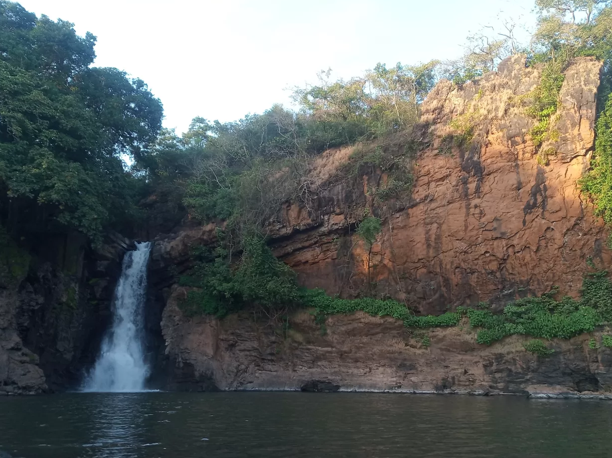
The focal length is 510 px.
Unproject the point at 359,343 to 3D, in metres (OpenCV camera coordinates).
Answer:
(2.54, 5.39, 23.98)

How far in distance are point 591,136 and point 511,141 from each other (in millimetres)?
3338

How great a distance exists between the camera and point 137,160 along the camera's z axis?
33585 mm

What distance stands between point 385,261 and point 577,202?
9.08 m

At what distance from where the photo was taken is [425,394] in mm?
20799

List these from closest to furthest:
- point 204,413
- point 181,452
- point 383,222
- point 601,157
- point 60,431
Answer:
point 181,452 → point 60,431 → point 204,413 → point 601,157 → point 383,222

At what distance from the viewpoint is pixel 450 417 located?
12.8 m

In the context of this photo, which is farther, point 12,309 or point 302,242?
point 302,242

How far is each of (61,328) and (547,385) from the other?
72.3 feet

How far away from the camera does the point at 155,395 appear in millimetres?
20720

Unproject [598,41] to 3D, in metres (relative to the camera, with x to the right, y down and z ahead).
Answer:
(14.22, -9.10, 25.10)

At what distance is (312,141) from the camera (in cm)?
3143

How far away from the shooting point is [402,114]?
29875mm

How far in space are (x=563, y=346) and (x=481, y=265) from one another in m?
5.03

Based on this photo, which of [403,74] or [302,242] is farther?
[403,74]

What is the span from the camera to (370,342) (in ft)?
78.3

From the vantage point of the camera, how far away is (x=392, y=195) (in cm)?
2664

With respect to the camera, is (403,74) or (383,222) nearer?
(383,222)

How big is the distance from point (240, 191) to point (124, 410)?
15996 mm

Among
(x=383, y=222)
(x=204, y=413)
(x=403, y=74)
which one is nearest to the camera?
(x=204, y=413)

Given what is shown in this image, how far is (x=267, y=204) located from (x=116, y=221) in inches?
370

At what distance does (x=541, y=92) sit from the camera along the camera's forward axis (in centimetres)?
2455

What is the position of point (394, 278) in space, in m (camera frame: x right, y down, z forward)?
(4.43, 2.48, 25.70)
